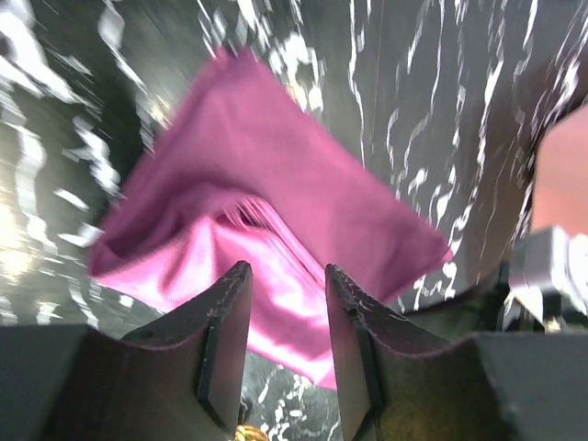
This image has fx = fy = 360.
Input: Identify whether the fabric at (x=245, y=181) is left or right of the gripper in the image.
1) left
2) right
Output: 1
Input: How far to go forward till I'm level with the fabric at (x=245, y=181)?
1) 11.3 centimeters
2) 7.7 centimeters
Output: 2
